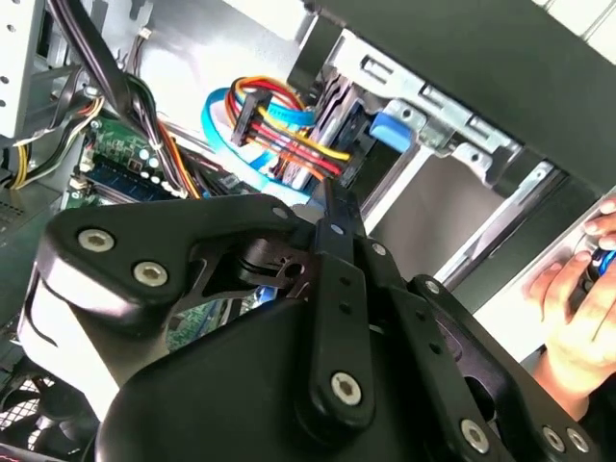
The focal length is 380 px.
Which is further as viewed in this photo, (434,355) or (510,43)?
(510,43)

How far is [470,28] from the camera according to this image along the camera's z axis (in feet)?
0.400

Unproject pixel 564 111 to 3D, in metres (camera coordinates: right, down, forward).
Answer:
(0.091, -0.042, 0.134)

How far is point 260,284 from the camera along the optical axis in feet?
0.383

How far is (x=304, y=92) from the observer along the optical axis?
0.137 m

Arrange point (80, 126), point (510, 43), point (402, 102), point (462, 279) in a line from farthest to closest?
point (80, 126) > point (462, 279) > point (402, 102) > point (510, 43)

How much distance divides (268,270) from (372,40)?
0.271 ft

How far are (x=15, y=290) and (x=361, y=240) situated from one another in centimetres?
36.7

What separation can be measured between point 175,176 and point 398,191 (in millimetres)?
169

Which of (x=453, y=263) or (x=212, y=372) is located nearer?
(x=212, y=372)

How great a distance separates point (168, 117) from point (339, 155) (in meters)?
0.210

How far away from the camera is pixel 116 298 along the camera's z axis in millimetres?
65

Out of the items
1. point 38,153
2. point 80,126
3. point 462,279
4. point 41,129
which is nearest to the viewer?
point 462,279

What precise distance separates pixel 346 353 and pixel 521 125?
0.372 feet

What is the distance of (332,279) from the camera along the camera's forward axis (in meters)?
0.092

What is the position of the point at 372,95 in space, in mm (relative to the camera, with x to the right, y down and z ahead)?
(27, -54, 155)

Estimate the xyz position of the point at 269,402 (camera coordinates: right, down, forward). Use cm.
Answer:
(-0.6, 2.9, 6.3)

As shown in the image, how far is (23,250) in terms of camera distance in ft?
1.063

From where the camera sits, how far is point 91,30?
0.556 ft

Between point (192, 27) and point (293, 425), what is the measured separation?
0.965 ft

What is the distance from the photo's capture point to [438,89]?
13.6 centimetres

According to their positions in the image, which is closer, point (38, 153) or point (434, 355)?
point (434, 355)

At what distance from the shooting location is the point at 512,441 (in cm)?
8.3
